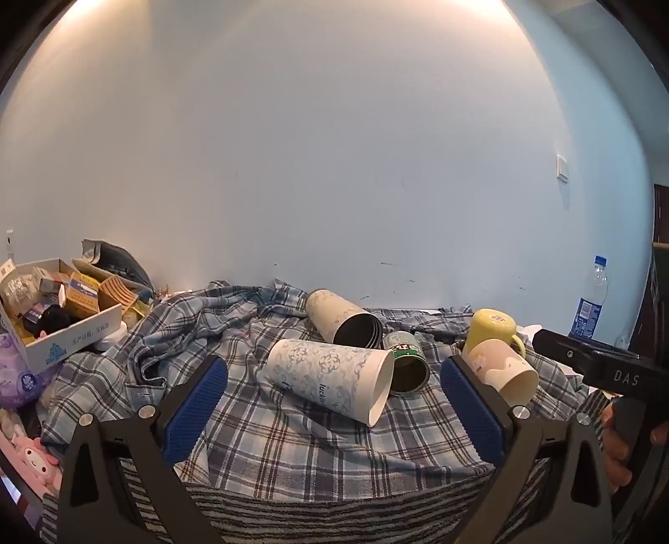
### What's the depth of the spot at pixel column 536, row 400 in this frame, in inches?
Roughly 10.1 in.

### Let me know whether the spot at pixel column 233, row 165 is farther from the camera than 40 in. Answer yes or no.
No.

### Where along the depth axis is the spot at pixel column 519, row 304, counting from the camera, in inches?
About 28.0 in from the camera.

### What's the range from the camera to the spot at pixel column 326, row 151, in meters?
Its depth is about 0.499 m.

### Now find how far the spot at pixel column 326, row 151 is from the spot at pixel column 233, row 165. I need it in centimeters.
Around 20.1 cm, point to point.

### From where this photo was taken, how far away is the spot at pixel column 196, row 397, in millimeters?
The depth is 79 mm.

